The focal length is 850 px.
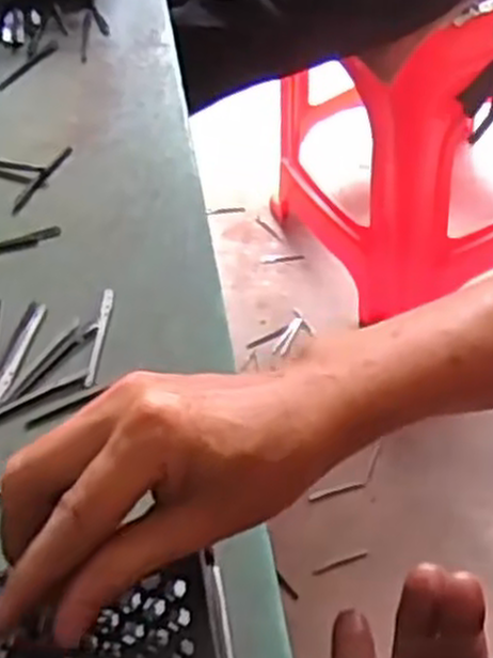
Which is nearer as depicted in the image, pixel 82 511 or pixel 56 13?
pixel 82 511

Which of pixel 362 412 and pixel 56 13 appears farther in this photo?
pixel 56 13

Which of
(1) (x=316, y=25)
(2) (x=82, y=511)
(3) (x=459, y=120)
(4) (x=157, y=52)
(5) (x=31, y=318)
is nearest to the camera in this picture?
(2) (x=82, y=511)

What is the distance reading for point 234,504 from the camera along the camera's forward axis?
0.311 meters

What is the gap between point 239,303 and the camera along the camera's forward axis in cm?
129.2

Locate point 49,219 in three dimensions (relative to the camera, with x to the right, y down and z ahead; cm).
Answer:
(-12.9, -7.4, 57.5)

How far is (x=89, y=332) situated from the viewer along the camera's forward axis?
51.1 cm

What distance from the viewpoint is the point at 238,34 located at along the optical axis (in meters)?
0.876

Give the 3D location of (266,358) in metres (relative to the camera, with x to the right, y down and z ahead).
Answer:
(0.030, 0.041, 1.243)

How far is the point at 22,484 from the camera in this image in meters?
0.308

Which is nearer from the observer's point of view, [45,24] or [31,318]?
[31,318]

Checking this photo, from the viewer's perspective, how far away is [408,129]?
1.020m

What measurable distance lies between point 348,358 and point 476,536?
76.2 centimetres

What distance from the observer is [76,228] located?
0.567 meters

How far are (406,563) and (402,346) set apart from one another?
2.458ft

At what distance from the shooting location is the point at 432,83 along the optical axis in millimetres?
966

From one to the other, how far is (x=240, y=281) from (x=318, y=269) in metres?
0.125

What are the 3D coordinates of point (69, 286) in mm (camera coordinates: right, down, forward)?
(-107, -27, 534)

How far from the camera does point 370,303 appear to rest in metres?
1.234

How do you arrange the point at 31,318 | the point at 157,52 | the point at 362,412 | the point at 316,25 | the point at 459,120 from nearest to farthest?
the point at 362,412 < the point at 31,318 < the point at 157,52 < the point at 316,25 < the point at 459,120

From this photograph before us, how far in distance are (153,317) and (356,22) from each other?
495 mm

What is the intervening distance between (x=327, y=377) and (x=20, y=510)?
118 millimetres

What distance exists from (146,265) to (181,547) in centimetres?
26.5
